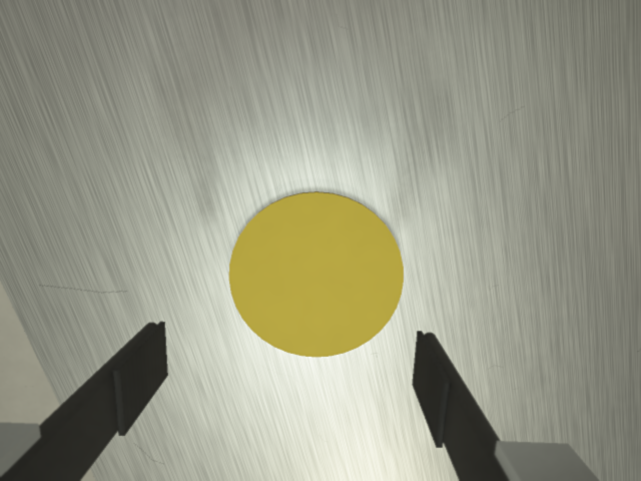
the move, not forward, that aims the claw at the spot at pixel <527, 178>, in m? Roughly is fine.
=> right by 0.12 m and up by 0.06 m
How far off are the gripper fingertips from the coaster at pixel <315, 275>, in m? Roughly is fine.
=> roughly 0.07 m
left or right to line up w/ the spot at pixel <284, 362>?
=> left
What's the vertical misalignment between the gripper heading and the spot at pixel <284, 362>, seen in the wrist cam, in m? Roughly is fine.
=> down by 0.05 m
